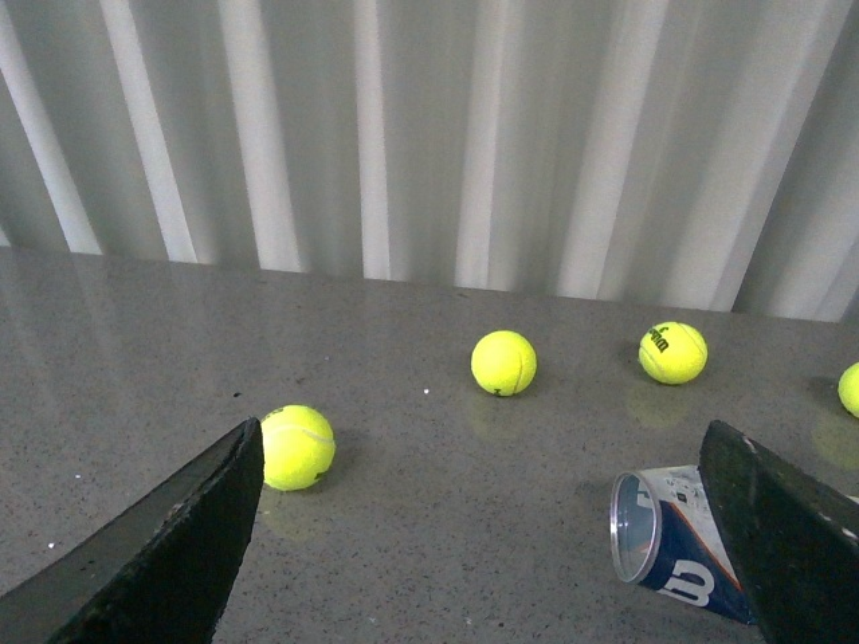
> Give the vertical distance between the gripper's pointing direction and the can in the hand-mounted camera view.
201 mm down
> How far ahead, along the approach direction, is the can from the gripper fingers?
approximately 131 mm
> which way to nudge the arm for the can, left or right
right
